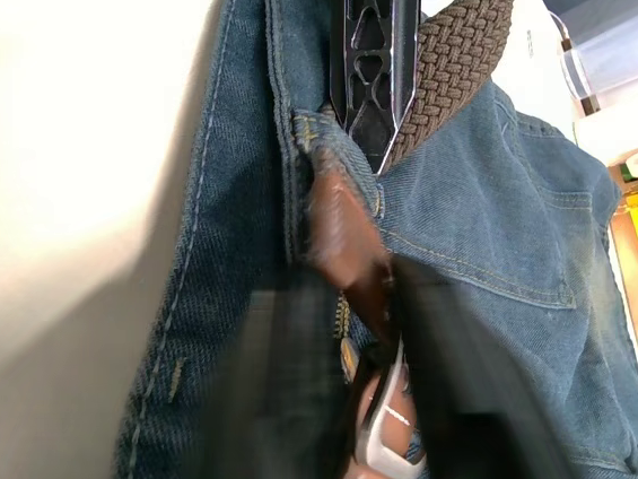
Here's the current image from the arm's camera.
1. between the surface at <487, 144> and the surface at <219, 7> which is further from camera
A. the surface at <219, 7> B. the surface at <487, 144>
B.
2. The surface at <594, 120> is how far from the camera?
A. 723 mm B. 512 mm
B.
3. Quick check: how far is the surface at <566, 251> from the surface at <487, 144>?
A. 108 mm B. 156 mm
A.
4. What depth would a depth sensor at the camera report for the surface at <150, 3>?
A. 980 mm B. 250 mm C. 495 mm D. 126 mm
D.
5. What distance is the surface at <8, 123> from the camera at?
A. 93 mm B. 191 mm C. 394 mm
A.
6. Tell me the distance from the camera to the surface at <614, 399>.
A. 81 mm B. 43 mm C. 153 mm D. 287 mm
D.
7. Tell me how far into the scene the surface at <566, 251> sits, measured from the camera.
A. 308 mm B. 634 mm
A.
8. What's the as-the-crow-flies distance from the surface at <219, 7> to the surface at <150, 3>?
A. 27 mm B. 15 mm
A.
